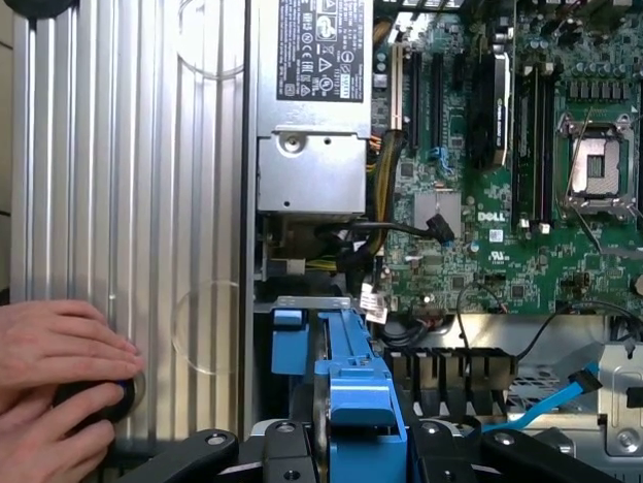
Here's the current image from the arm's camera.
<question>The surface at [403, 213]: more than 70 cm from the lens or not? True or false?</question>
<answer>false</answer>
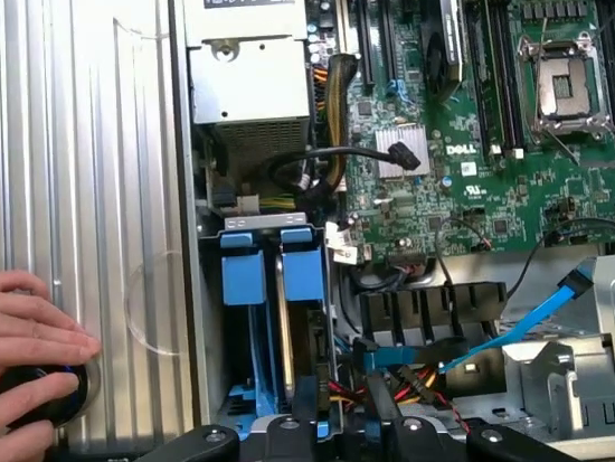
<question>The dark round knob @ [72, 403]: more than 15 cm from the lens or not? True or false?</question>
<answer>true</answer>
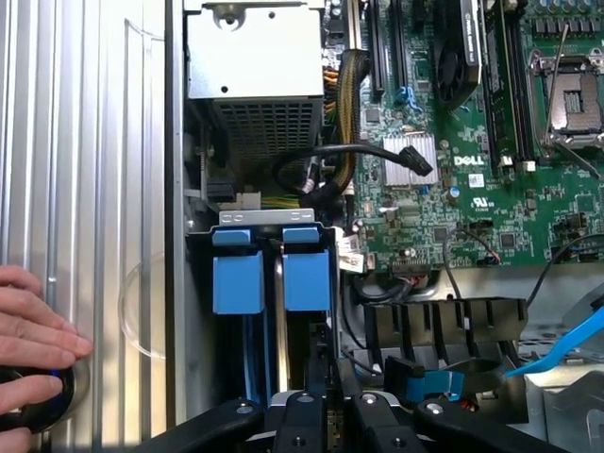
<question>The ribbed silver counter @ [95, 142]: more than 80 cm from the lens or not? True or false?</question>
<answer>false</answer>
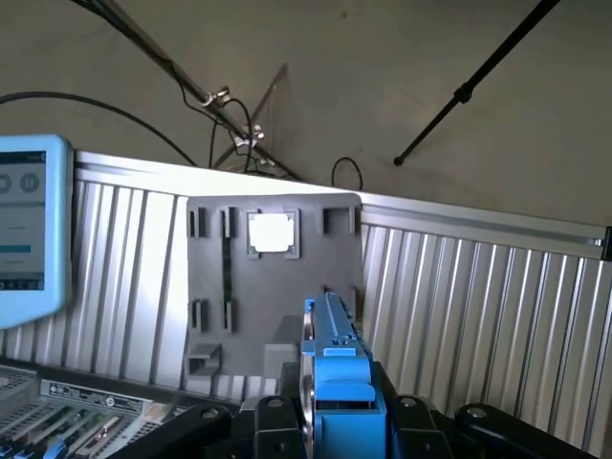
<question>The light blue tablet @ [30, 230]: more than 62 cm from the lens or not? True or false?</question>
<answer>false</answer>
